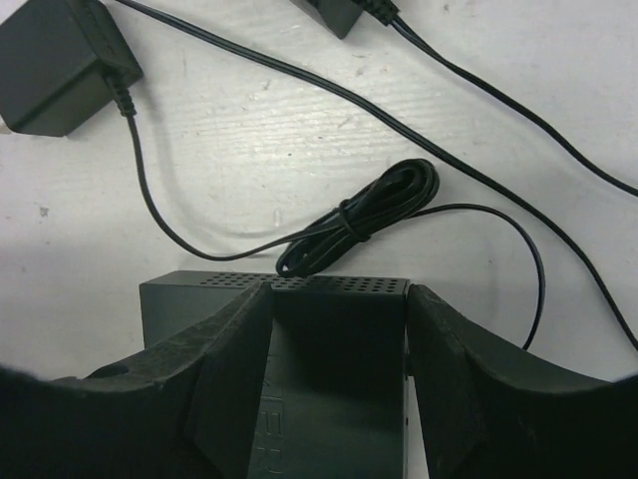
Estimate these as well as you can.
> Tell me whether the jaws would still fall short of the power adapter located at (47, 60) once pushed 5 cm along their axis. (Y/N)
Y
> so is the power adapter located at (47, 60) left of the tool tip or what
(Y/N)
Y
